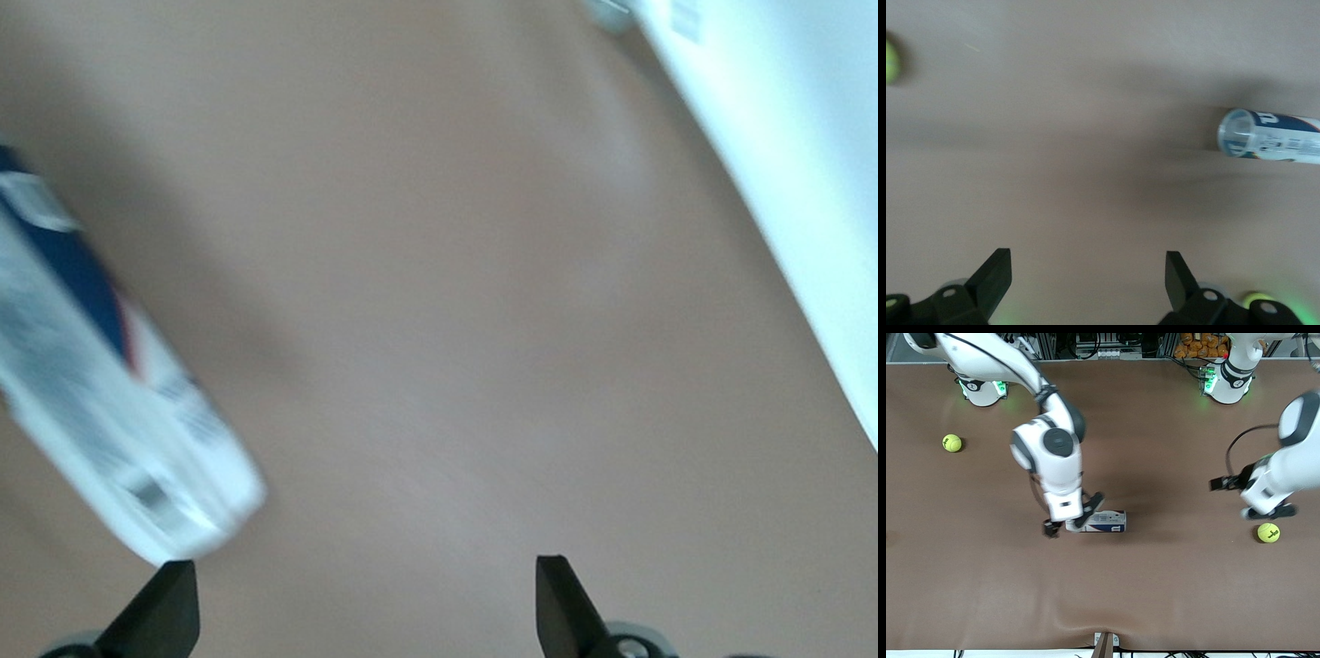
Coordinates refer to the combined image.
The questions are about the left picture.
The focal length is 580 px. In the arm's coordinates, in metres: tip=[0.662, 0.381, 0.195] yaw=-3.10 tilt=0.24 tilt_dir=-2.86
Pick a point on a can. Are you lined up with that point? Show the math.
Can: at (88, 370)
Where the gripper would land: (310, 438)
Offset right in the image ≈ -0.106 m
Offset up in the image ≈ 0.049 m
Image right, in the arm's axes = (cos(yaw), sin(yaw)) = (cos(-3.10), sin(-3.10)) = (-0.999, -0.042)
Image up, in the arm's axes = (-sin(yaw), cos(yaw)) = (0.042, -0.999)
Move = offset right * image right + offset up * image up = -0.106 * (-0.999, -0.042) + 0.049 * (0.042, -0.999) = (0.108, -0.044) m
New position = tip + move = (0.662, 0.381) + (0.108, -0.044) = (0.770, 0.337) m
Distance to move = sqrt(0.108^2 + (-0.044)^2) = 0.117 m
Lined up (within 0.02 m)? 0.117 >= 0.02, so no
